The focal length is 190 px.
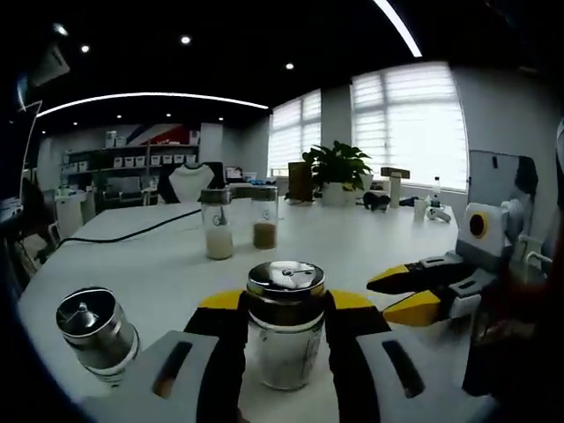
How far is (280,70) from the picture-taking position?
8.958ft

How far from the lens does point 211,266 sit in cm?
27.5

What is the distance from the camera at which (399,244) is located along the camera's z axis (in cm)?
39.0

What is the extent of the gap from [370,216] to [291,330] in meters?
0.753

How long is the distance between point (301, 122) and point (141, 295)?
3.834 metres

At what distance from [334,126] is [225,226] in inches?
118.47

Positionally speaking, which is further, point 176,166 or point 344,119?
point 344,119

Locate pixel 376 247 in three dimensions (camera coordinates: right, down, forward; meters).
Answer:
(0.202, 0.086, 0.382)

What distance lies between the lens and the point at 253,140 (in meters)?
4.976

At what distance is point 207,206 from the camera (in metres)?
0.282

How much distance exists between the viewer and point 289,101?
368.9 cm

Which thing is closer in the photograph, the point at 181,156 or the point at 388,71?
the point at 388,71

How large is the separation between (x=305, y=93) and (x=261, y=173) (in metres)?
2.336

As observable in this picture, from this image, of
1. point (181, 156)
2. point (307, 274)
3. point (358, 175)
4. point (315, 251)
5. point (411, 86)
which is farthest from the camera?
point (181, 156)

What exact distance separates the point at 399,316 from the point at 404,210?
40.91 inches

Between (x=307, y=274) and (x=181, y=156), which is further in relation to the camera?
(x=181, y=156)

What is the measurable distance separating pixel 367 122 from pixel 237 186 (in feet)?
7.933

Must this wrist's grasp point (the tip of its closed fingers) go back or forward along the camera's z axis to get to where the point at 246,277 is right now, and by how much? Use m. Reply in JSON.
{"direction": "forward", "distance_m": 0.133}

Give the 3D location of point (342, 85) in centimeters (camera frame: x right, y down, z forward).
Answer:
(92.3, -211.3, 253.6)

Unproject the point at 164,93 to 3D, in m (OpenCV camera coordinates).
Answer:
(-2.340, -2.184, 2.399)

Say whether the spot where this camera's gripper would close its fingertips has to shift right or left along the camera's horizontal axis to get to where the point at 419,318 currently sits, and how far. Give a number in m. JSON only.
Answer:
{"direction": "right", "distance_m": 0.099}

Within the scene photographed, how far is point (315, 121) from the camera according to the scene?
317.7cm

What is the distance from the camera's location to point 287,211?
31.05 inches

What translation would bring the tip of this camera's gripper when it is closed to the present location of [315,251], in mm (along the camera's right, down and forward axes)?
(57, 35, 243)

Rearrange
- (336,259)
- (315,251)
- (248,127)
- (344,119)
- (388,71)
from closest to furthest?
(336,259)
(315,251)
(388,71)
(344,119)
(248,127)

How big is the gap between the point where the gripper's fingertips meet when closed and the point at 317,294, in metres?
0.043

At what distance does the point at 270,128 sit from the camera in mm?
4343
